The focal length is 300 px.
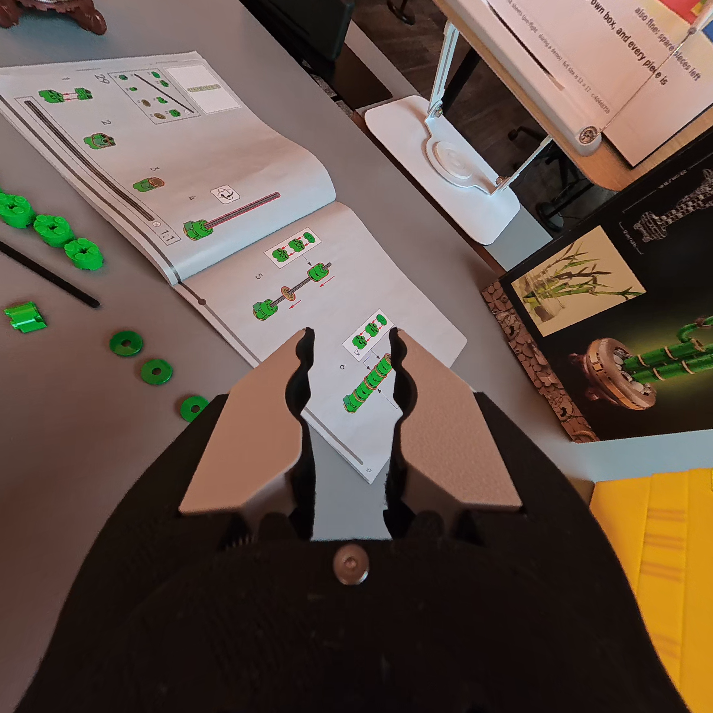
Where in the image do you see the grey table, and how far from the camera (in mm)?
[77, 405], 163 mm

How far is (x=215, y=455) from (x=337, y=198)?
292 millimetres

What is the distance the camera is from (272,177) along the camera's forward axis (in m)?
0.252

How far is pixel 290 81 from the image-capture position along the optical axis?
0.334m

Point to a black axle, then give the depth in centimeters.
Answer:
[50, 276], 17.5 centimeters

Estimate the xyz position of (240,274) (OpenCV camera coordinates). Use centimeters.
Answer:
(-8.7, -6.1, 22.6)

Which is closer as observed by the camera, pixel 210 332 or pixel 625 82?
pixel 210 332

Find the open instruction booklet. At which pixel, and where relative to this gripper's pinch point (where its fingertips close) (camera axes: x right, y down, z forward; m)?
(239, 162), offset (-0.097, -0.151, 0.099)

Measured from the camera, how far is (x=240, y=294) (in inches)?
8.69

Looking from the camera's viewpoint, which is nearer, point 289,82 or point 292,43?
point 289,82

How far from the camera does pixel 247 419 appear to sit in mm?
84

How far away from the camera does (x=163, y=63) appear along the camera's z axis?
26.8cm

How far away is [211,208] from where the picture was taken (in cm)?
22.1

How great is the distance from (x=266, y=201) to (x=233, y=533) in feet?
0.818

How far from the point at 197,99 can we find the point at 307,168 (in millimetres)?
117

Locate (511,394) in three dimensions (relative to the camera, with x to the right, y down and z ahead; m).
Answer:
(0.159, 0.039, 0.306)

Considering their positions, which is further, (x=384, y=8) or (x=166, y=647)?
(x=384, y=8)

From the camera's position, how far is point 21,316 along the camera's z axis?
0.529ft

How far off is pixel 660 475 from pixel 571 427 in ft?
0.235

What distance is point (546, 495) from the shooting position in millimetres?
64
